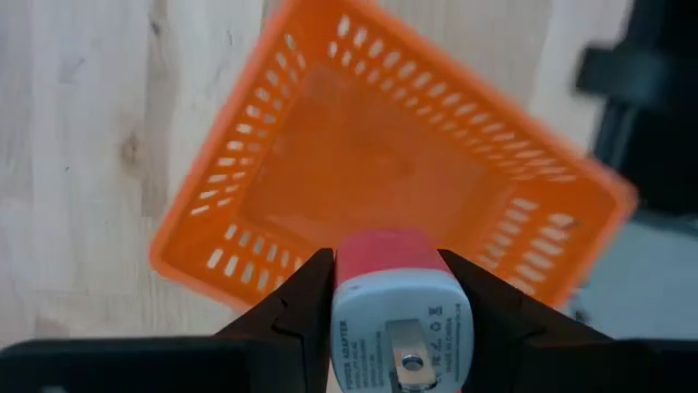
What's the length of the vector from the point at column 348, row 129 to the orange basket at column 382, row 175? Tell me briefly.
Somewhere around 28 mm.

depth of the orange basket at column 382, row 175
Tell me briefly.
About 175 mm.

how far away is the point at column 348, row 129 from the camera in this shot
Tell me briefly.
Maybe 168 mm.

